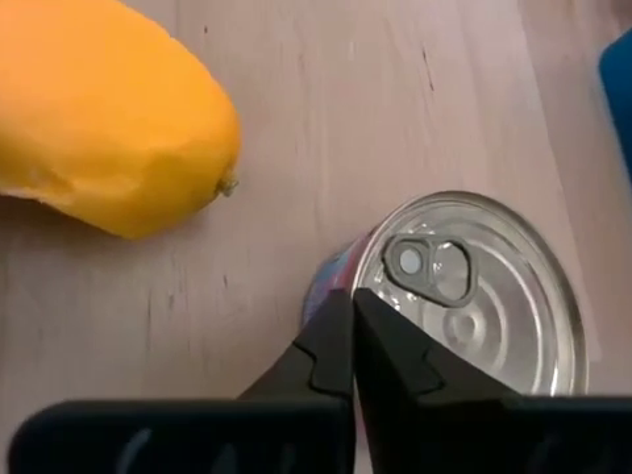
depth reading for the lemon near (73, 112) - 89 millimetres
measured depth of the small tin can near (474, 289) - 129 millimetres
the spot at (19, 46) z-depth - 87 millimetres
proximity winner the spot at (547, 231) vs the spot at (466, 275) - the spot at (466, 275)
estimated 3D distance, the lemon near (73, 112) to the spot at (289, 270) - 82 millimetres
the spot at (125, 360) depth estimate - 123 millimetres
